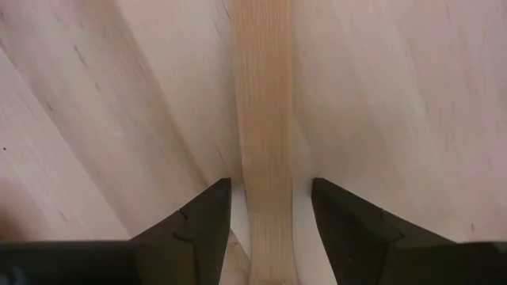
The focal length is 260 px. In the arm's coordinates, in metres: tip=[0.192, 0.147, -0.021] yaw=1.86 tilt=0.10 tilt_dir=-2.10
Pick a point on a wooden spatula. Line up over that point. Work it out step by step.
Wooden spatula: at (265, 150)
Spot straight below the gripper: (275, 187)
Offset right in the image ≈ -0.004 m
Offset up in the image ≈ 0.020 m
Image right, in the arm's axes = (cos(yaw), sin(yaw)) = (cos(1.86), sin(1.86)) = (-0.285, 0.958)
Image up, in the arm's axes = (-sin(yaw), cos(yaw)) = (-0.958, -0.285)
Move = offset right * image right + offset up * image up = -0.004 * (-0.285, 0.958) + 0.020 * (-0.958, -0.285) = (-0.018, -0.010) m
New position = tip + move = (0.192, 0.147) + (-0.018, -0.010) = (0.174, 0.137) m
Length of the move = sqrt((-0.018)^2 + (-0.010)^2) = 0.021 m
Lined up before the move (within 0.02 m)? 0.021 >= 0.02, so no
